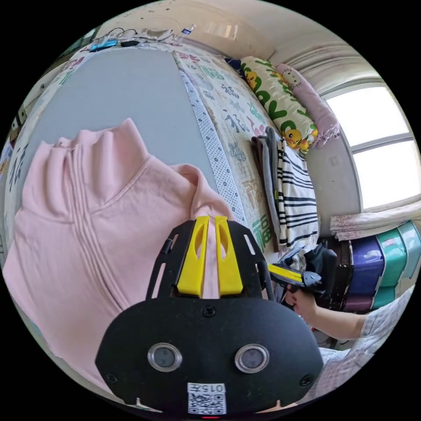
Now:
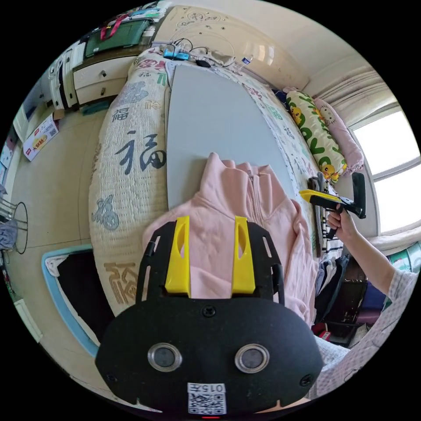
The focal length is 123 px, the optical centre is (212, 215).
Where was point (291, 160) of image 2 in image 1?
[218, 115]
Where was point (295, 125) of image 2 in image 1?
[249, 89]
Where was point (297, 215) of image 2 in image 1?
[194, 191]
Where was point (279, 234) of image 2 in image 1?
[135, 234]
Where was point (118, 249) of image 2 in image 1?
out of view
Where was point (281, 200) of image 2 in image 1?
[138, 169]
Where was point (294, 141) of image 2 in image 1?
[238, 100]
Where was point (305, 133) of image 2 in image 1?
[261, 97]
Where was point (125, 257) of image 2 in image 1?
out of view
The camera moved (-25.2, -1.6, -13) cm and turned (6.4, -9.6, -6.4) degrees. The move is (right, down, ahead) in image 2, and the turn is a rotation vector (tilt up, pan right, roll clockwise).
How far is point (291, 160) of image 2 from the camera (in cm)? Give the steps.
Same point in image 1: (218, 115)
Lens distortion: too large to triangulate
Depth ≈ 45.5 cm
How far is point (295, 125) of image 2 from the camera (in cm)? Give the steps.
Same point in image 1: (249, 89)
Lens distortion: too large to triangulate
Depth ≈ 73.1 cm
